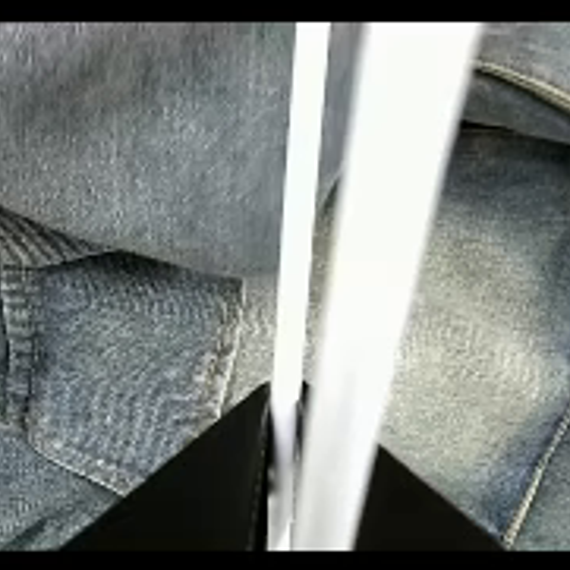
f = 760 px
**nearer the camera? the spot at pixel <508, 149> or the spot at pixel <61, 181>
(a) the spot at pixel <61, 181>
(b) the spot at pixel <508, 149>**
a

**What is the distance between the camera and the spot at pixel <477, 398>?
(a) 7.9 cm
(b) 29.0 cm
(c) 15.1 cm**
b

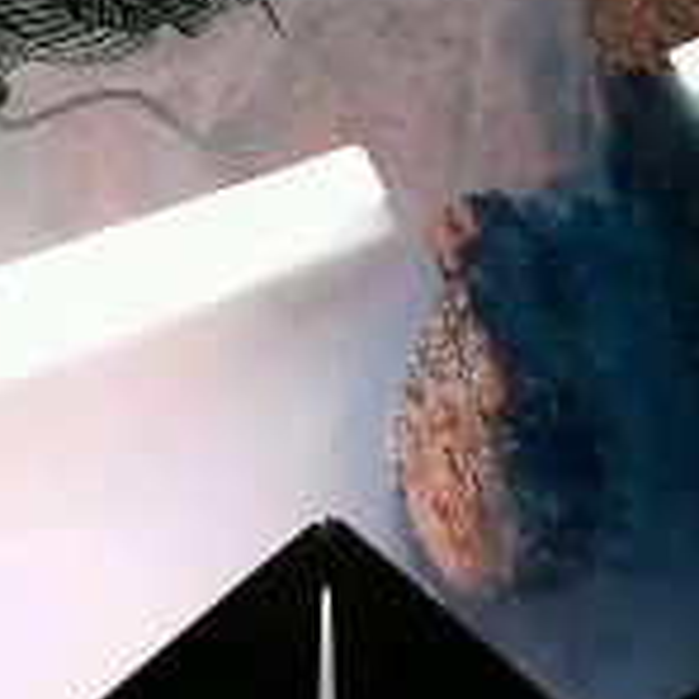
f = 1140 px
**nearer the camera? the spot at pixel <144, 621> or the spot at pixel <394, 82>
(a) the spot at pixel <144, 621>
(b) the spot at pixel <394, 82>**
a

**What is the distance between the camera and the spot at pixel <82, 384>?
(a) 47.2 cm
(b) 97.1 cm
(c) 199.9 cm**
a

